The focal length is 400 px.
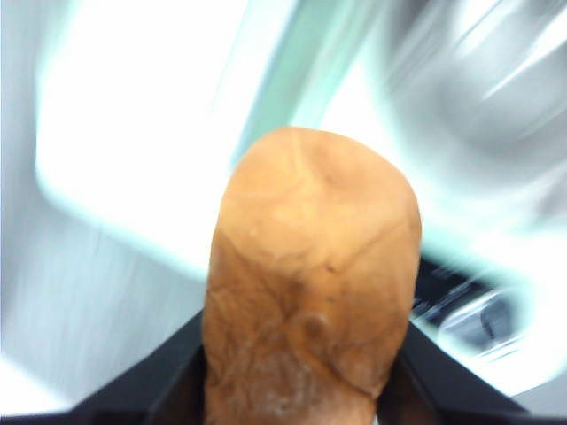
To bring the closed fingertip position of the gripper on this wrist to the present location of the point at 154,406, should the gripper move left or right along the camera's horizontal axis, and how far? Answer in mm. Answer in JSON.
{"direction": "left", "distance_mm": 24}

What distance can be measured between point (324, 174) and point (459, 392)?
0.047 meters

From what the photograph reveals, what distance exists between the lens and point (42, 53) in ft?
1.203

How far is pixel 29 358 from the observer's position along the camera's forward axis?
15.07 inches

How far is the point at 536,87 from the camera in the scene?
0.715 feet

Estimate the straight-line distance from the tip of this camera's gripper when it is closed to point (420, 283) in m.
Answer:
0.136

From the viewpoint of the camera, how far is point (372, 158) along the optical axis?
8.9cm

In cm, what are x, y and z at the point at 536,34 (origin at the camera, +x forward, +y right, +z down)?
(21.6, 13.3, -9.5)

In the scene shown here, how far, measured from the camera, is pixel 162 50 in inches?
9.51

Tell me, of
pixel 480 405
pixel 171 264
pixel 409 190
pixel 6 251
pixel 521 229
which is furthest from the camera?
pixel 6 251

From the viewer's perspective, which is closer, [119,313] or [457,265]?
[457,265]

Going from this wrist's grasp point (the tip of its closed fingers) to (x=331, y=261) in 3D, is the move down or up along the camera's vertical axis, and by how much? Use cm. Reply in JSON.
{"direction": "up", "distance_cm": 2.0}

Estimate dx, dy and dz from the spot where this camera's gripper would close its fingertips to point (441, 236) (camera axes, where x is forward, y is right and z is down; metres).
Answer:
(0.108, 0.086, -0.015)

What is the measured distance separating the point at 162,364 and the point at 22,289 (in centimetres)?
38.0

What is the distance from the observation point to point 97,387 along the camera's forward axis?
1.196 feet

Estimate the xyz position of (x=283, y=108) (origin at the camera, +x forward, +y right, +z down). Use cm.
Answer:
(22.1, -0.4, -5.7)

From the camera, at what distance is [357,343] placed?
7.6cm

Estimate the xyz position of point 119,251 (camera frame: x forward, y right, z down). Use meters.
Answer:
(0.354, -0.152, 0.035)

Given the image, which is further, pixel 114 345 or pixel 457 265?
pixel 114 345

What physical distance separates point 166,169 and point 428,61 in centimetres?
16.7

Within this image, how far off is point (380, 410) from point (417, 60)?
19.9 cm

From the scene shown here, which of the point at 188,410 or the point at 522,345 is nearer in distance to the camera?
the point at 188,410

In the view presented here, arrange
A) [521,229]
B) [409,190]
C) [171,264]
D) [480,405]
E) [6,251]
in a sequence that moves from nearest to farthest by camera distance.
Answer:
[480,405] → [409,190] → [521,229] → [171,264] → [6,251]

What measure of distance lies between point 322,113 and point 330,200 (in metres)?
0.178

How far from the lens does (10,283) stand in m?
0.385

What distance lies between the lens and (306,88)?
0.728ft

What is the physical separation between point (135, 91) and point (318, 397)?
0.748ft
